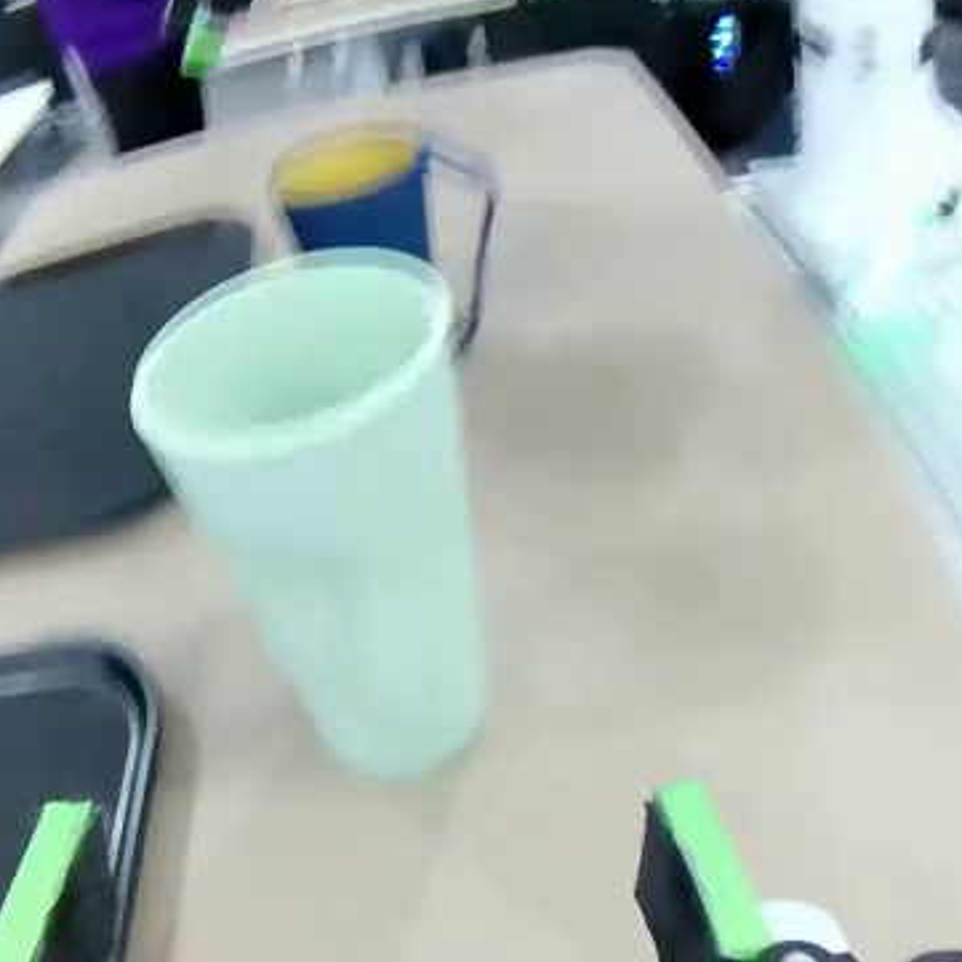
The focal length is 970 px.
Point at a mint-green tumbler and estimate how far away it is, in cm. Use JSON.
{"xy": [358, 603], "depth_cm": 27.4}
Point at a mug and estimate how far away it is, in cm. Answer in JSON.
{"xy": [374, 203], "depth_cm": 42.5}
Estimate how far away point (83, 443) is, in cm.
53.6
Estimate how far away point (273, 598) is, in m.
0.275
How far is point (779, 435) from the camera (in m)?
0.412
